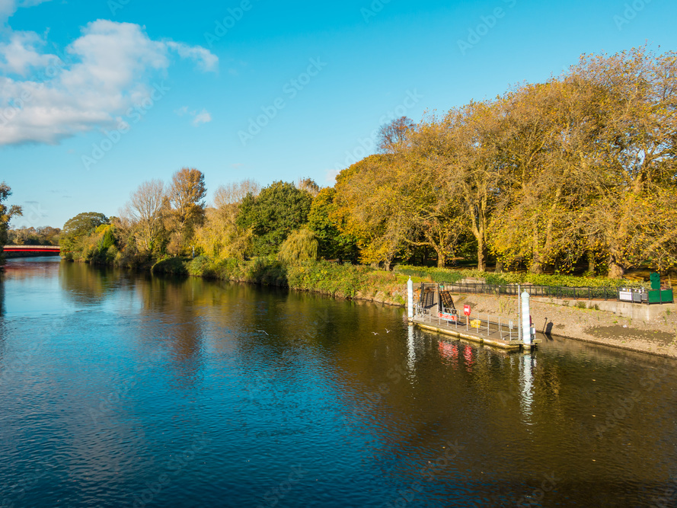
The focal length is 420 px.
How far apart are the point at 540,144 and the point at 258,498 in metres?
36.3

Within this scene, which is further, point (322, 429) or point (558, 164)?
point (558, 164)

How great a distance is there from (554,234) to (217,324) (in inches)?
1073

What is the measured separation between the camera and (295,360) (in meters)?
24.7

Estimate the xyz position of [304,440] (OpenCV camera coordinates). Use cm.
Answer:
(-122, 662, 1496)

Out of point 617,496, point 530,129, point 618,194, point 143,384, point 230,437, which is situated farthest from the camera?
point 530,129

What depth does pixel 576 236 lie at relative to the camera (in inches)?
1306

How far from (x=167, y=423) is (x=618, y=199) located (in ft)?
107

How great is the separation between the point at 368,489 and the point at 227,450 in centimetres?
500

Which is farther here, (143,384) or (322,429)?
(143,384)

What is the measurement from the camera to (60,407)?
1720 cm

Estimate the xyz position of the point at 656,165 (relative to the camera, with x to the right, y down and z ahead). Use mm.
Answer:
(23686, -6579, 32234)

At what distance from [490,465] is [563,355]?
14893 millimetres

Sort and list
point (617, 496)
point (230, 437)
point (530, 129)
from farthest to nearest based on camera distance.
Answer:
1. point (530, 129)
2. point (230, 437)
3. point (617, 496)

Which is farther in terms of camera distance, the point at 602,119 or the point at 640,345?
the point at 602,119

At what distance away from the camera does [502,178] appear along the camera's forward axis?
130 ft

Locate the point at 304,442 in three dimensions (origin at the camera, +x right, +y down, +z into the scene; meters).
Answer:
(-1.19, 6.62, 14.85)

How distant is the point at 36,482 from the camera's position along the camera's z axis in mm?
12035

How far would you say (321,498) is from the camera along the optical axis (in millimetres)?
11787

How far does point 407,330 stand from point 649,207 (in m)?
18.0

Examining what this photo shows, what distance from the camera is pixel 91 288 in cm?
5651

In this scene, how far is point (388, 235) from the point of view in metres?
46.8

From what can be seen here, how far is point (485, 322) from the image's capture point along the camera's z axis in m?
33.4
